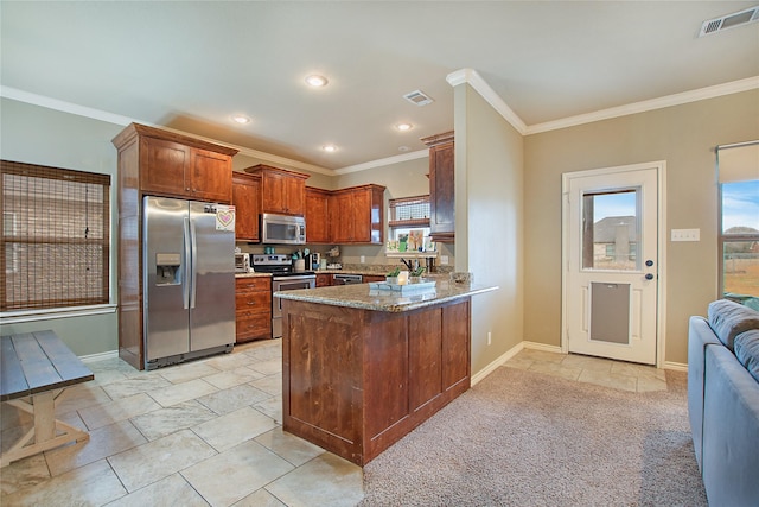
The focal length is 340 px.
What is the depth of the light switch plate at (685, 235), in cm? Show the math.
Endpoints: (670, 235), (700, 234)
True size ≈ 29.9 cm
Size in the image = √((700 − 670)² + (235 − 234)²) = 30 px
Distance = focal length × true size / size in the image = 340 × 29.9 / 30 = 338.9 cm
